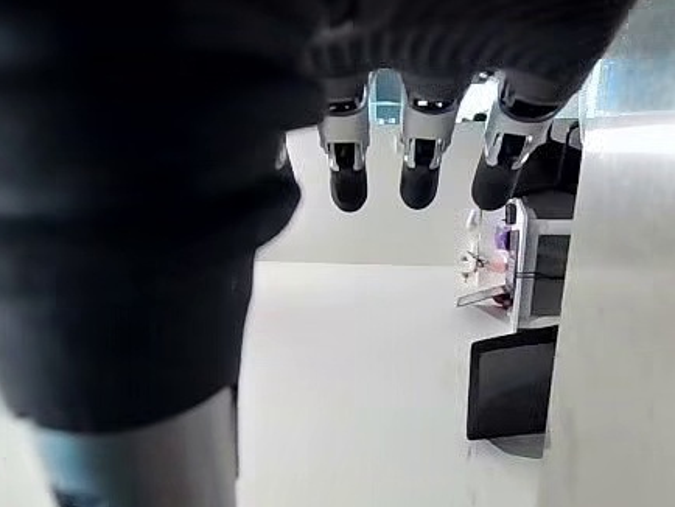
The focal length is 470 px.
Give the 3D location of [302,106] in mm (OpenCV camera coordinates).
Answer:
(-4, -18, 61)

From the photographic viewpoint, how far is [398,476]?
100.6cm

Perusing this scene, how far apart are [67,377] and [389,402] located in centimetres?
128.9

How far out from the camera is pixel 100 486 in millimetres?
61

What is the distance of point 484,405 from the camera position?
1.117 meters

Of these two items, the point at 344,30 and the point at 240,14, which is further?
the point at 344,30

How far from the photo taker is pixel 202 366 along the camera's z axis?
2.44 inches

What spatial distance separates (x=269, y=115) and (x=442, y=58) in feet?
0.119

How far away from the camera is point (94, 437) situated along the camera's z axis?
5.9 cm

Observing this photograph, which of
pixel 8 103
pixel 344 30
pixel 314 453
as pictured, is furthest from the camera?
pixel 314 453

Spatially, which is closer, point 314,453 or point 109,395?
point 109,395

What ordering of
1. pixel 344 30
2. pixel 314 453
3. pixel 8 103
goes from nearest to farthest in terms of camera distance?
pixel 8 103 → pixel 344 30 → pixel 314 453

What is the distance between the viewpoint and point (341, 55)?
3.05 inches

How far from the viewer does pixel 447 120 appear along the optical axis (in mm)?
167

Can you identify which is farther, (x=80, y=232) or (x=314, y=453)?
(x=314, y=453)

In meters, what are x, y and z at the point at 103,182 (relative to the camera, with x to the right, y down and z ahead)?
(-0.024, -0.007, 0.049)

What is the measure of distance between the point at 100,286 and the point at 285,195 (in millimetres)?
24

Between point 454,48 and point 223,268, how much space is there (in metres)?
0.050

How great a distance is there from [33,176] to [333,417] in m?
1.236

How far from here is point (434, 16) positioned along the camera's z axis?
71mm

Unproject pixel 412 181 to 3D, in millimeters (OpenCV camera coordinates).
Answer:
(30, -29, 195)

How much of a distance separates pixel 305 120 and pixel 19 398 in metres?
0.050

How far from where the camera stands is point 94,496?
0.062 meters
